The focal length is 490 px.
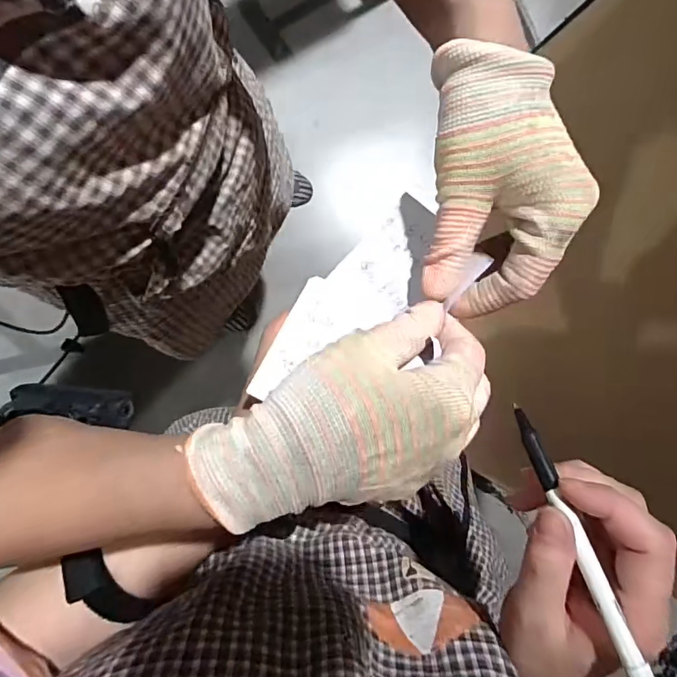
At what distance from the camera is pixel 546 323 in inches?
39.81

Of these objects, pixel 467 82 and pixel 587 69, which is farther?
pixel 587 69

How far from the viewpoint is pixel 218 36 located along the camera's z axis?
0.416m

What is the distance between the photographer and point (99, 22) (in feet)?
0.878

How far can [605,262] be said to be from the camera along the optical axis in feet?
2.809

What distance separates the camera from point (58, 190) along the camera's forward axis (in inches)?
12.14

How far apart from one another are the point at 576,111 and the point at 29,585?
1.151 metres

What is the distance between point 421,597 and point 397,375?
148 millimetres

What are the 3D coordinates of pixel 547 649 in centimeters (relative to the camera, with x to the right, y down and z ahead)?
(9.8, 14.5, 22.4)

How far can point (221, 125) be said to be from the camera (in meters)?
0.428

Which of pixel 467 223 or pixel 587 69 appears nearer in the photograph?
pixel 467 223

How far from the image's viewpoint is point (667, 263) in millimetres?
737

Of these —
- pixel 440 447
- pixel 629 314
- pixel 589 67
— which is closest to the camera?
pixel 440 447

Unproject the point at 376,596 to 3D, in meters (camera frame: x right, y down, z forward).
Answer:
(0.023, 0.153, 0.292)

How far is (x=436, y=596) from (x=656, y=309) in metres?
0.705

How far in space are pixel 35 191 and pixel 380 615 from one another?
0.313m

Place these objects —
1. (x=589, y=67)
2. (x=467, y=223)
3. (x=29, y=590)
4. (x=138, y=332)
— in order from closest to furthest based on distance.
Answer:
(x=467, y=223)
(x=29, y=590)
(x=138, y=332)
(x=589, y=67)

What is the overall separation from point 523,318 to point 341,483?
3.140 feet

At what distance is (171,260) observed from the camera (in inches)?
19.07

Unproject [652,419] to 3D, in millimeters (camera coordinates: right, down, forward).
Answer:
(537, 139, 811)

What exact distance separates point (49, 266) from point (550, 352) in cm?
92.2

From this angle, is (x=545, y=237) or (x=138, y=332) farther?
(x=138, y=332)

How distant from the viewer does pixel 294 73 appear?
139.4 cm
